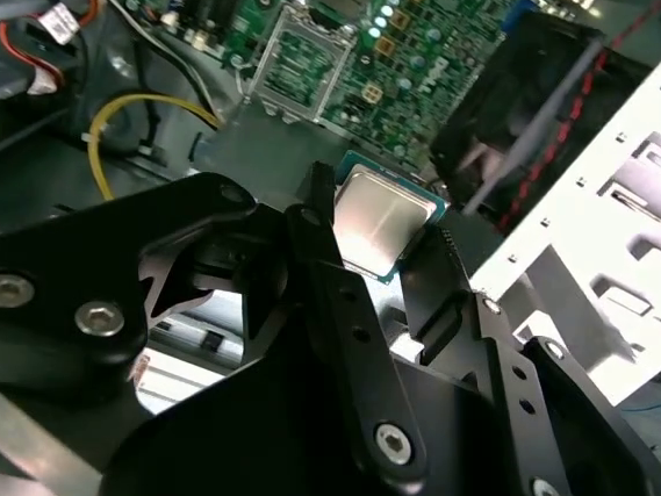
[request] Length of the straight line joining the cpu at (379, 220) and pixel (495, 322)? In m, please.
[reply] 0.052 meters
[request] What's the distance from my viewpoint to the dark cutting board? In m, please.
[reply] no dark cutting board visible
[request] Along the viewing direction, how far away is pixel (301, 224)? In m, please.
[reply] 0.108 meters
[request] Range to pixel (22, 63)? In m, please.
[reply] 0.279 meters
